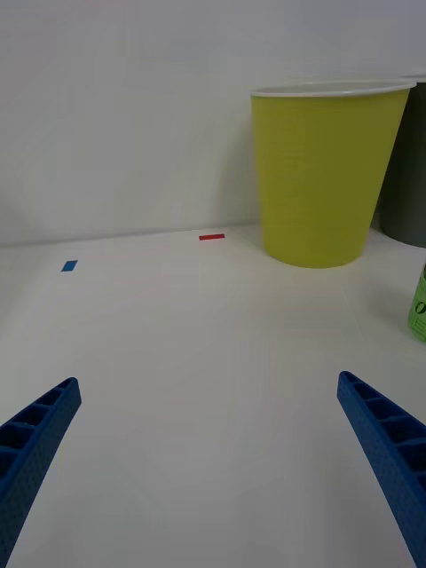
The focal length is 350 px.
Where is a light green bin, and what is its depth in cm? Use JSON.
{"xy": [319, 178], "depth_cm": 43.1}
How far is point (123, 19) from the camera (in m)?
0.483
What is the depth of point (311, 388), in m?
0.321
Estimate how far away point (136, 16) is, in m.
0.482
